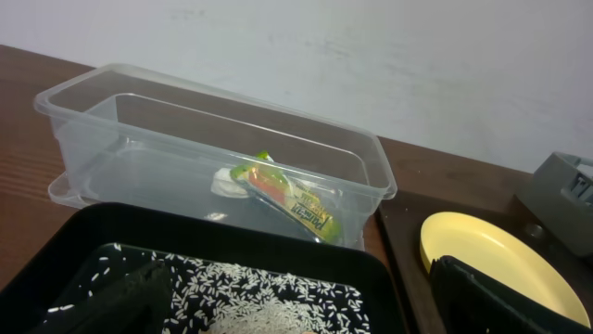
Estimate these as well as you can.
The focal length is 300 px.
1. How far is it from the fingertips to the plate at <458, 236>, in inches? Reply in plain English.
It measures 15.0 in.
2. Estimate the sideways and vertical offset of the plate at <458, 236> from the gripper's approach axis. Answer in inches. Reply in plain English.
Shift 8.5 in to the right and 7.4 in down.
